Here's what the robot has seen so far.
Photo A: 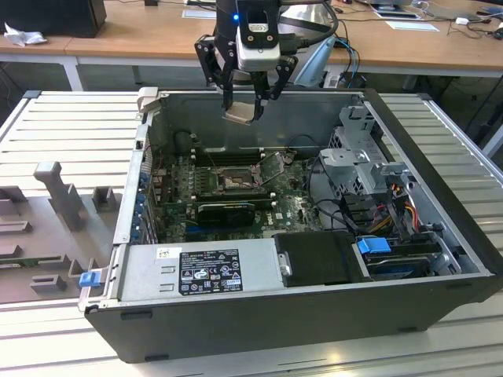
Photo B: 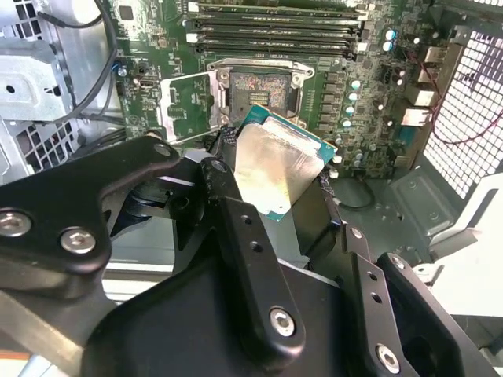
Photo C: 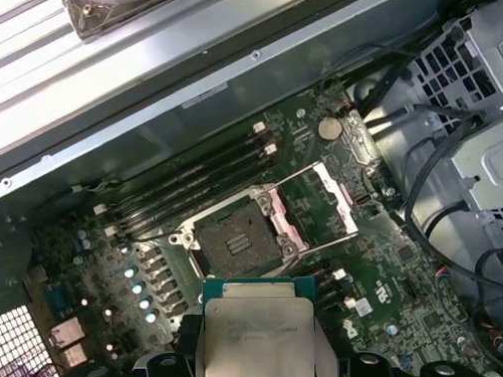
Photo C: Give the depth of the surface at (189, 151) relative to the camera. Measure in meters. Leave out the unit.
0.340
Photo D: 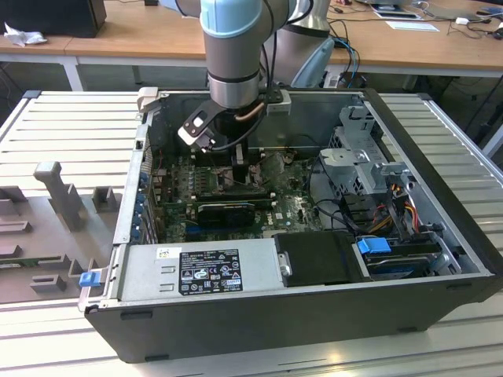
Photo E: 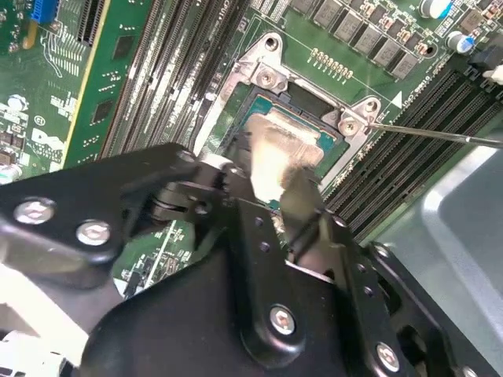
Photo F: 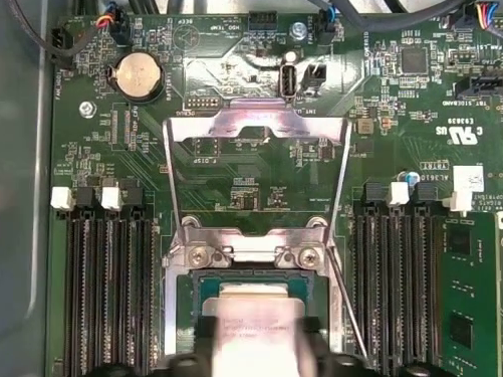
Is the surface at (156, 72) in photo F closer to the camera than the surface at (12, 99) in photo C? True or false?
true
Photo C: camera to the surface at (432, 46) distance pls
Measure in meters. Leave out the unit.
0.313
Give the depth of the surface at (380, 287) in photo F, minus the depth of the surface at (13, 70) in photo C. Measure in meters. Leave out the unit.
-0.195
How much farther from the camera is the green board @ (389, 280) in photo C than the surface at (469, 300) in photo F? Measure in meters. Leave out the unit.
0.187
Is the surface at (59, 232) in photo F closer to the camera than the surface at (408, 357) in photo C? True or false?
true
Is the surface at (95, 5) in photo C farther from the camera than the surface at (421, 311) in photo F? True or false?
true
